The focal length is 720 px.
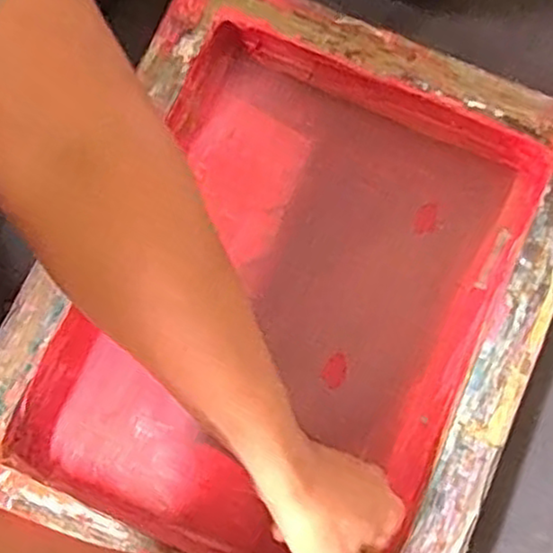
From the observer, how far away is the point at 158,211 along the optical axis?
13.90 inches

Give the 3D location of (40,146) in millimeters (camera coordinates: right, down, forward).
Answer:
(-105, -58, 316)

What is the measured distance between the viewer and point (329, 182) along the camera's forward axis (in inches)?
23.54

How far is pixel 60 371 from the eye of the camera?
1.799 ft

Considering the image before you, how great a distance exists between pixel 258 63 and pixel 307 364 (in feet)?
0.83

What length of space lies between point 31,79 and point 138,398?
0.31m

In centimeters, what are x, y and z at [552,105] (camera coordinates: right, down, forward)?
(22.0, -13.6, 58.3)

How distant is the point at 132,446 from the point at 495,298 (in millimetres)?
302

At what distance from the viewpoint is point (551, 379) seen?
1.874ft

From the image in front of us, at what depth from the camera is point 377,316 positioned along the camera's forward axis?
57.6 cm

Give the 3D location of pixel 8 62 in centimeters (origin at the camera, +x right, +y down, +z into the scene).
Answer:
(-10.9, -8.6, 28.8)

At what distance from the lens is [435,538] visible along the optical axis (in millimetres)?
509

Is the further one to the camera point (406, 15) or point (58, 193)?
point (406, 15)

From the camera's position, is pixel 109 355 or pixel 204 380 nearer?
pixel 204 380

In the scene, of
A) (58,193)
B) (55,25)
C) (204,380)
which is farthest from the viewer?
(204,380)

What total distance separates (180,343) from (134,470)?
0.20 meters

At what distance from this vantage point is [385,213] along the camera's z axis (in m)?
0.59

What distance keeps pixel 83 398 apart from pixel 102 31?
31.3 centimetres

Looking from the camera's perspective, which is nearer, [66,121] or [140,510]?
[66,121]

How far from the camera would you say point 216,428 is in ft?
1.40

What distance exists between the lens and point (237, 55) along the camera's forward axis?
1.971ft

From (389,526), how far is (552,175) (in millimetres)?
298

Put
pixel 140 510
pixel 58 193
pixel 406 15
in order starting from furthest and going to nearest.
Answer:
1. pixel 406 15
2. pixel 140 510
3. pixel 58 193
